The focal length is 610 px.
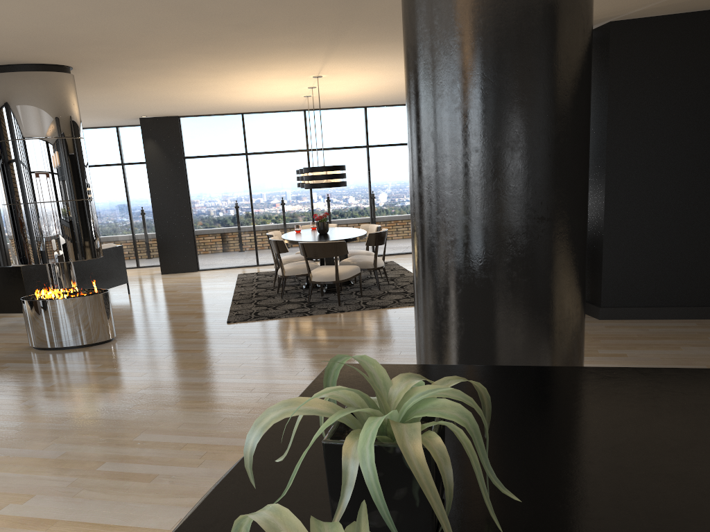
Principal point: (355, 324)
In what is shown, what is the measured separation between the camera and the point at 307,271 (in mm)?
7511

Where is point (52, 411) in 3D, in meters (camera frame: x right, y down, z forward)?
(-2.23, 0.64, 4.52)

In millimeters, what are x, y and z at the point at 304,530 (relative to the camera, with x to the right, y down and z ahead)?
(-45, 187, 554)

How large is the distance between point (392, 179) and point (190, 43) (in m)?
6.53

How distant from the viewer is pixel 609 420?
1175mm

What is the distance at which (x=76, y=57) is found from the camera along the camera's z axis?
5.49 metres

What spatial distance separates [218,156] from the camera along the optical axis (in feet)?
35.8

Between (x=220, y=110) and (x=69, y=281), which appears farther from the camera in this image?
(x=220, y=110)

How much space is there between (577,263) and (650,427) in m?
1.62

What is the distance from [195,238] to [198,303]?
3.30 metres

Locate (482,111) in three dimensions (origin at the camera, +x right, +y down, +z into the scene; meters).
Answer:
(0.48, -0.80, 2.29)

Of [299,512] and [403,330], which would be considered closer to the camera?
[299,512]

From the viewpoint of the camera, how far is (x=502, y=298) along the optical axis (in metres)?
2.46

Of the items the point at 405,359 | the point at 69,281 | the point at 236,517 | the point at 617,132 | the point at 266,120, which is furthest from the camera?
the point at 266,120

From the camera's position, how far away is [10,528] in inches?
117

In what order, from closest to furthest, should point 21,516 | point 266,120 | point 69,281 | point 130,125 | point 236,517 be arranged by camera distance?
point 236,517, point 21,516, point 69,281, point 266,120, point 130,125

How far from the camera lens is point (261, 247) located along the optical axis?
11420mm

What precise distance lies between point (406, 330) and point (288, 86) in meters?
4.02

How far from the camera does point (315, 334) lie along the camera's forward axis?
20.5 ft

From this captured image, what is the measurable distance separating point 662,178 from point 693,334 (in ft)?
4.83

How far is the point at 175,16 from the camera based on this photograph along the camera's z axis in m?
4.38

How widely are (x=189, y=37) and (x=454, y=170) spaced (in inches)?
143

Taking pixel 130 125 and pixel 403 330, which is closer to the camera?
pixel 403 330
